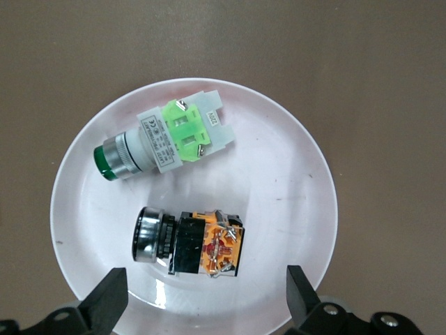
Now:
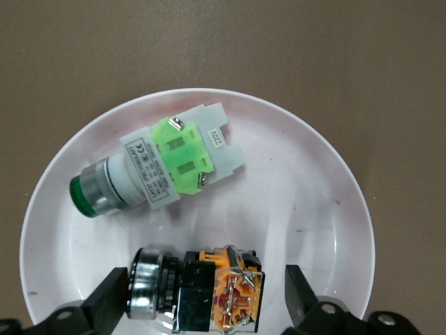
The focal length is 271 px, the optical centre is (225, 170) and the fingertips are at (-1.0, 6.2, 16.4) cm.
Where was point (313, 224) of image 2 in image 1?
[290, 194]
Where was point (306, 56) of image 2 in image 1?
[287, 55]
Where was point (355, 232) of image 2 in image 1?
[323, 202]
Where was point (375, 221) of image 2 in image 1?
[341, 194]
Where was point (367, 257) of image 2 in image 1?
[332, 223]
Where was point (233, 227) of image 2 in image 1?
[222, 193]
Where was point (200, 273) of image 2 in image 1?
[193, 226]
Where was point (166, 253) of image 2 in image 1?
[165, 212]
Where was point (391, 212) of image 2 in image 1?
[353, 187]
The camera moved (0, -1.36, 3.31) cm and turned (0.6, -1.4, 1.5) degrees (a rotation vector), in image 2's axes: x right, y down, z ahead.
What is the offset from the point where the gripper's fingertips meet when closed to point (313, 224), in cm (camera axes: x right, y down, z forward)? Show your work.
In image 1: (290, 194)
Lens distortion: small
Without the rotation = (290, 194) rotated by (-0.6, 1.4, -1.5) degrees = (298, 195)
Parallax in y = 195 − 224 = -29 px
Pixels from centre = 195 − 170 = 25 px
Depth = (focal length × move down − pixels from centre × move ahead) ÷ parallax = (271 × (-1.36) − 25 × 3.31) ÷ (-29) = (-368.56 − 82.75) ÷ (-29) = -451.31 ÷ (-29) = 15.6 cm
Right of the camera = (x − centre x) × depth ÷ focal length = (313 − 225) × 15.6 ÷ 271 = 5.1 cm
Down from the camera = (y − centre y) × depth ÷ focal length = (224 − 170) × 15.6 ÷ 271 = 3.1 cm
Offset = (right, down, depth) − fingertips = (5.1, 3.1, 15.6) − (-1.0, 6.2, 16.4) = (6.1, -3.1, -0.8) cm
Between the fingers? no
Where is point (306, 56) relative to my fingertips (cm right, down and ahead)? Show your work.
In image 1: (287, 55)
Lens distortion: small
Without the rotation = (287, 55) rotated by (-0.6, 1.4, -1.5) degrees = (291, 56)
Parallax in x = 291 − 306 = -15 px
Pixels from centre = 291 − 225 = 66 px
Depth = (focal length × move right − pixels from centre × move ahead) ÷ parallax = (271 × 0 − 66 × 3.31) ÷ (-15) = (0 − 218.46) ÷ (-15) = -218.46 ÷ (-15) = 14.6 cm
Right of the camera = (x − centre x) × depth ÷ focal length = (306 − 225) × 14.6 ÷ 271 = 4.4 cm
Down from the camera = (y − centre y) × depth ÷ focal length = (56 − 170) × 14.6 ÷ 271 = -6.1 cm
Offset = (right, down, depth) − fingertips = (4.4, -6.1, 14.6) − (-1.0, 6.2, 16.4) = (5.4, -12.3, -1.8) cm
Between the fingers? no
